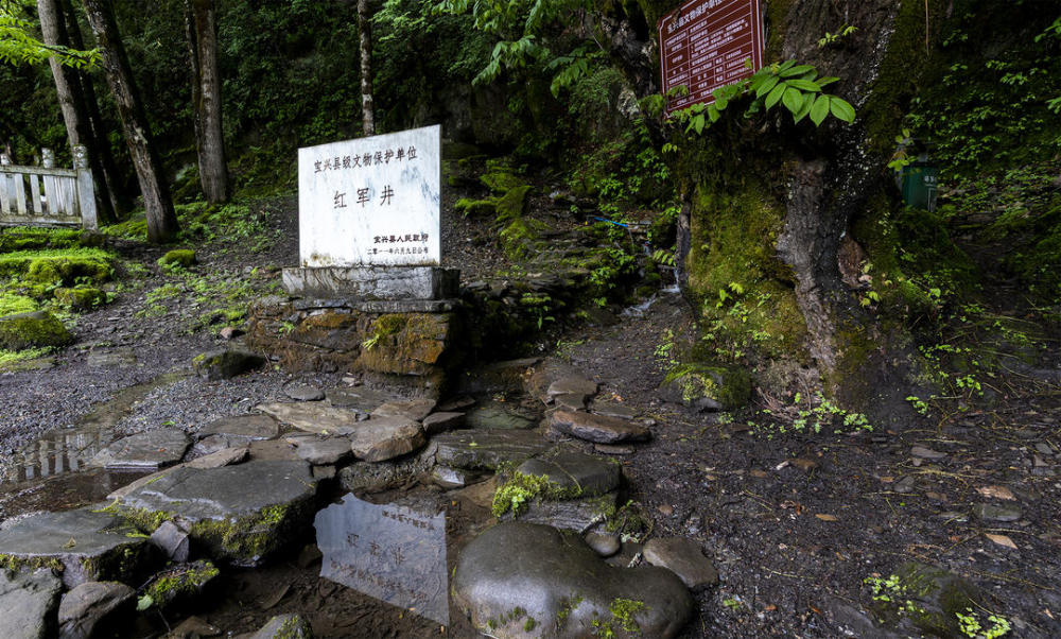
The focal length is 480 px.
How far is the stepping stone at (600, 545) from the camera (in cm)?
238.9
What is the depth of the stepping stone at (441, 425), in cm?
389.3
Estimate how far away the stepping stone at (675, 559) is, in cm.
221.5
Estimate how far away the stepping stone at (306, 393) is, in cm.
457.8
